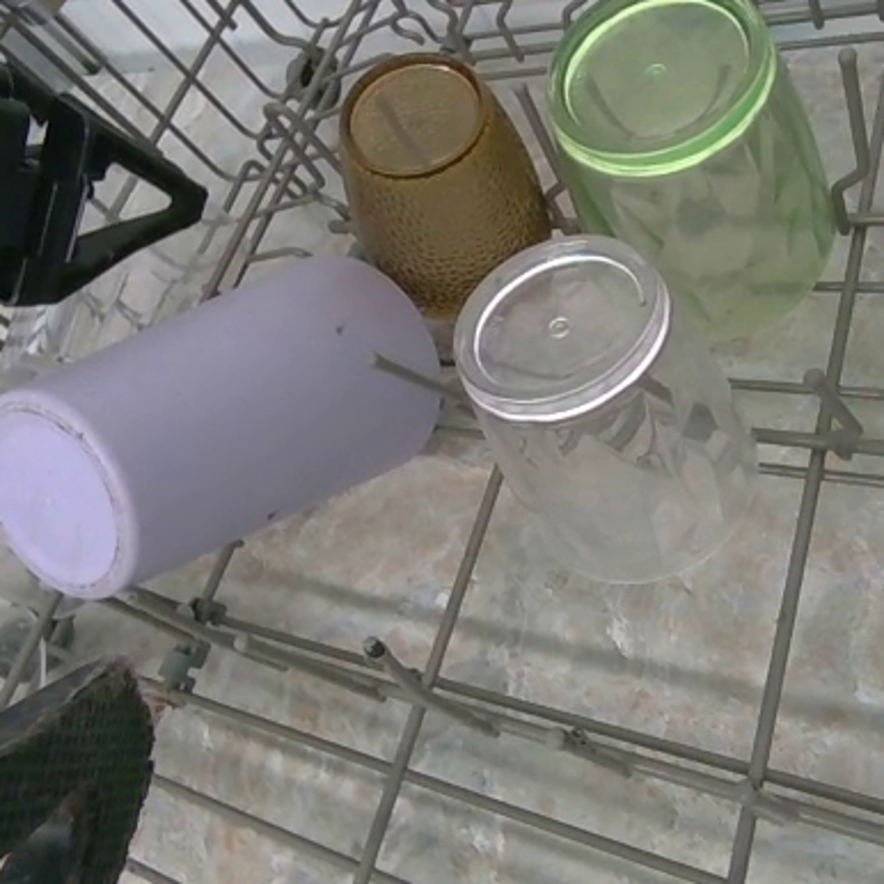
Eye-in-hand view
Operator: Is the arm lined up on the amber cup at x=424, y=147, give or take 20 millimetres? (Y/N)
Robot: N
Operator: Is the arm lined up on the lilac cup at x=207, y=422, give or take 48 millimetres? (Y/N)
Robot: N
Operator: Ignoring left-right and up-down, how far ahead of the fingers along the tool axis is the amber cup at x=424, y=147?
Robot: about 219 millimetres
